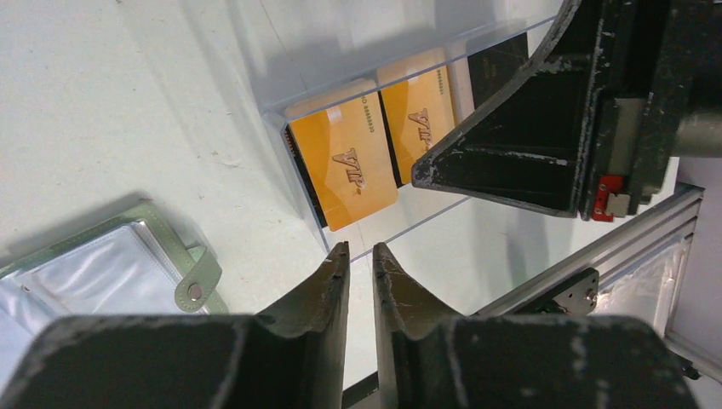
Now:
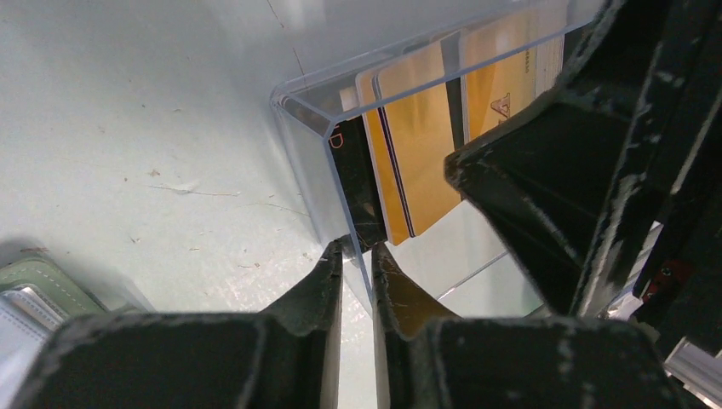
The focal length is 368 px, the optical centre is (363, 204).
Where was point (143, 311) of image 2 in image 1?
[205, 248]
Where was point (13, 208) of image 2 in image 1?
[137, 172]
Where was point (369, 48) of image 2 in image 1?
[350, 70]
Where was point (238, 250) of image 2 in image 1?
[266, 209]
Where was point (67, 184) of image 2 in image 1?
[166, 159]
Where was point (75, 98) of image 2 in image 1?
[173, 107]
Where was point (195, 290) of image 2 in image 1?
[238, 236]
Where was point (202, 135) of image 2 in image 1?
[243, 129]
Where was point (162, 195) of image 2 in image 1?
[218, 168]
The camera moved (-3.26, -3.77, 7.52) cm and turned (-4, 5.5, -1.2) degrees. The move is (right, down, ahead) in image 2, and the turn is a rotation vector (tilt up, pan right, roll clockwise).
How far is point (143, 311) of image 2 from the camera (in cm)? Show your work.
Match in image 1: (205, 248)
Lens distortion: small
Corrected for the turn = (205, 248) rotated by (4, -5.5, 1.2) degrees = (162, 220)
Shift in y = 220 − 311 = -91 px
Pixels from centre = 220 − 204 = 16 px
Depth = (focal length × move down − pixels from centre × move ahead) ÷ shift = (368 × (-3.77) − 16 × 7.52) ÷ (-91) = (-1387.36 − 120.32) ÷ (-91) = -1507.68 ÷ (-91) = 16.6 cm
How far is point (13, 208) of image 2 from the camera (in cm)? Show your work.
Match in image 1: (137, 172)
Lens distortion: small
Corrected for the turn = (137, 172) rotated by (4, -5.5, 1.2) degrees = (84, 137)
Shift in x = 84 − 13 = 71 px
Pixels from centre = 84 − 363 = -279 px
Depth = (focal length × move right − pixels from centre × move ahead) ÷ shift = (368 × (-3.26) − (-279) × 7.52) ÷ 71 = (-1199.68 − (-2098.08)) ÷ 71 = 898.4 ÷ 71 = 12.7 cm
